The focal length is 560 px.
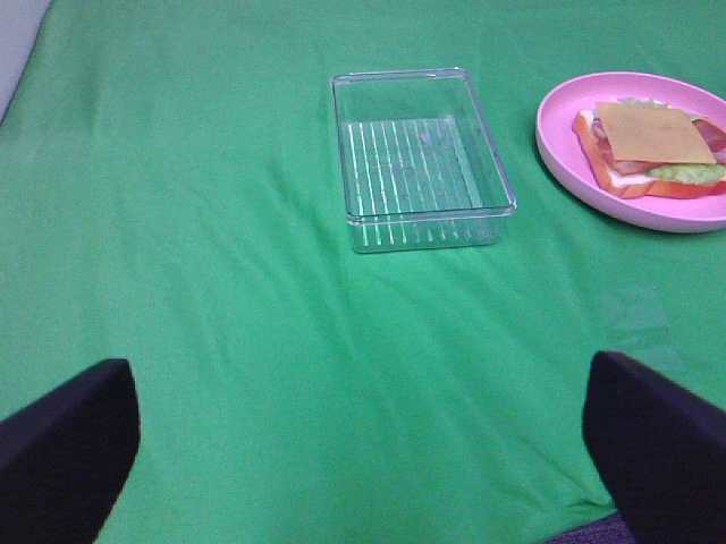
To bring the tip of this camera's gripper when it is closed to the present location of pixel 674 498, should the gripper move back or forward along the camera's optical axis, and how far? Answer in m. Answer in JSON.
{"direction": "back", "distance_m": 0.029}

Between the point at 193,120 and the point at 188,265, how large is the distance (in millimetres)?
187

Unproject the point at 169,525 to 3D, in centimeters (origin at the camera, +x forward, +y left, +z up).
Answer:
(32.9, 11.1, -16.2)

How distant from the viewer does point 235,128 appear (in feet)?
1.834

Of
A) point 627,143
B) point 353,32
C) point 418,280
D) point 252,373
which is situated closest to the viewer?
point 252,373

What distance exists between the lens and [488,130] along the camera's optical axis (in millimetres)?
483

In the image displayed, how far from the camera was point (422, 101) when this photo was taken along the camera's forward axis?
0.569 metres

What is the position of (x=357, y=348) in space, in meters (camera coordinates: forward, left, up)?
(0.403, 0.002, -0.073)

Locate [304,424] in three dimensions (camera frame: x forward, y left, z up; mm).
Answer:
(367, 37, -116)

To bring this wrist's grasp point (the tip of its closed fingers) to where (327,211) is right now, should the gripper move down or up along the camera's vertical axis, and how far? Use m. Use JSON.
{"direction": "up", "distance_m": 0.063}

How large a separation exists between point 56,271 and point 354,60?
1.249 ft

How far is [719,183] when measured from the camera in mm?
487

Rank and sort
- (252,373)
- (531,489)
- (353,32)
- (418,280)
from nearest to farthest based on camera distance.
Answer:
(531,489) → (252,373) → (418,280) → (353,32)

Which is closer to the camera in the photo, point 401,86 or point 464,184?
point 464,184

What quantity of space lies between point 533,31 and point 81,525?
70.8 centimetres

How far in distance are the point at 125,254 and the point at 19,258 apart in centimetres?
8.2

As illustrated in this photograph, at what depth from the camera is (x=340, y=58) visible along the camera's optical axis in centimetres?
64.0

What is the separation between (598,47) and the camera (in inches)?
25.91

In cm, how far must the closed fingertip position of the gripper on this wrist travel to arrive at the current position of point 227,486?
26.2

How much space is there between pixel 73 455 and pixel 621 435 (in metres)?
0.099

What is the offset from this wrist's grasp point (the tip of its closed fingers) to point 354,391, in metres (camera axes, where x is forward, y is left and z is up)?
(0.261, 0.004, -0.067)

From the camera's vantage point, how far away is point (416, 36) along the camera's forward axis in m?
0.671

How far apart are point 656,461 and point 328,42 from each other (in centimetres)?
63.6

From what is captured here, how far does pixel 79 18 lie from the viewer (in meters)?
0.689

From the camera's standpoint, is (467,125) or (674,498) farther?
(467,125)

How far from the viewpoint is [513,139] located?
1.809 feet

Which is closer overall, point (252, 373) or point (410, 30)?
point (252, 373)
